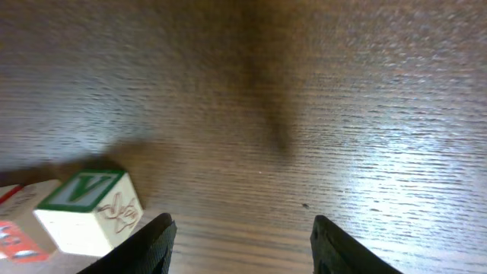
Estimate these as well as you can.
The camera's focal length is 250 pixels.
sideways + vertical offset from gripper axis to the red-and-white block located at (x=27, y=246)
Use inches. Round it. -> left by 4, down by 1
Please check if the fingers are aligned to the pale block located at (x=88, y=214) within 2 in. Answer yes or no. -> No.
